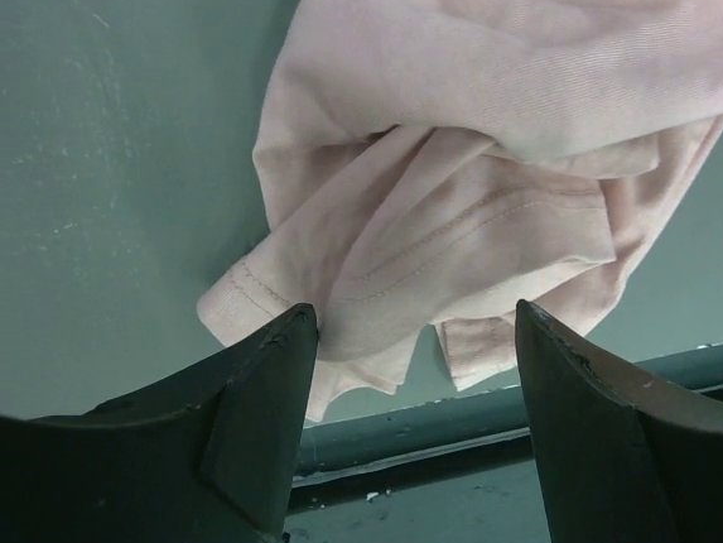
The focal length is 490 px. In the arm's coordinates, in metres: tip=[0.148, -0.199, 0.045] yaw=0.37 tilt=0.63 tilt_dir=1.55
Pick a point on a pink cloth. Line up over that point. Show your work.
Pink cloth: pixel (492, 119)
Where the gripper would land: (411, 310)
Error right in the picture ≈ 0.019 m
Error up in the picture ≈ 0.057 m
Picture right, in the arm's axes = (cos(yaw), sin(yaw)) = (cos(0.37), sin(0.37)) = (0.932, 0.362)
Picture up, in the arm's axes = (-sin(yaw), cos(yaw)) = (-0.362, 0.932)
Move = error right * picture right + error up * picture up = 0.019 * (0.932, 0.362) + 0.057 * (-0.362, 0.932) = (-0.003, 0.060) m
Goal = tip + move = (0.148, -0.199) + (-0.003, 0.060) = (0.145, -0.139) m
Length of the move = sqrt((-0.003)^2 + 0.060^2) = 0.060 m
Lined up to begin with (within 0.02 m)? 0.060 >= 0.02, so no
